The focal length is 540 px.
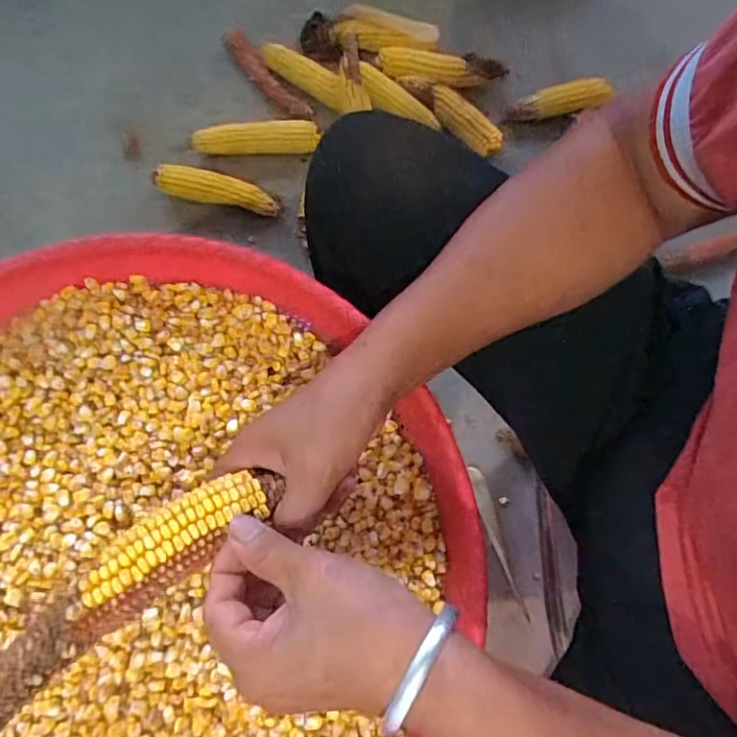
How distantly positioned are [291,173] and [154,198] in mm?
232

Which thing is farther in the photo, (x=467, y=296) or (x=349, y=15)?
(x=349, y=15)

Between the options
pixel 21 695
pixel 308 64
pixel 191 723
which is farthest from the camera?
pixel 308 64

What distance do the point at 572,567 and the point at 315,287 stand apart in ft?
1.79

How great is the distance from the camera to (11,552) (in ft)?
1.25

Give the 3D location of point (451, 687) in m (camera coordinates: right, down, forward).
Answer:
(0.035, 0.134, 0.225)

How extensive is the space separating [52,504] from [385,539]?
0.24 meters

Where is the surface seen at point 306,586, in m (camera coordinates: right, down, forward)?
(-0.029, 0.102, 0.251)

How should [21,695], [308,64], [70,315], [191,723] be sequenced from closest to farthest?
1. [21,695]
2. [191,723]
3. [70,315]
4. [308,64]

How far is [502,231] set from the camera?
0.32m

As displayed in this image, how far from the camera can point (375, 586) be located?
0.815 feet

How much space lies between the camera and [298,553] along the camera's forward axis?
26.4 cm

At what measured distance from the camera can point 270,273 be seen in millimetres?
389

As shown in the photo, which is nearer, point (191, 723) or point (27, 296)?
point (191, 723)

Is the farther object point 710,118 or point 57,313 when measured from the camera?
point 57,313

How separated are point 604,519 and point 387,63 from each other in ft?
2.71

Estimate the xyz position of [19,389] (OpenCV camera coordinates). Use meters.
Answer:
(-0.260, 0.015, 0.400)

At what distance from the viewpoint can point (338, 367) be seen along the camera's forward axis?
322 mm

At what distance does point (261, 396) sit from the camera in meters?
0.41

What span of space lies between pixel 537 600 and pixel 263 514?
59.5 centimetres

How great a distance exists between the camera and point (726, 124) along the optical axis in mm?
251

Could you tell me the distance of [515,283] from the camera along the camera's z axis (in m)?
0.32

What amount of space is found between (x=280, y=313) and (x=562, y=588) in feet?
1.77
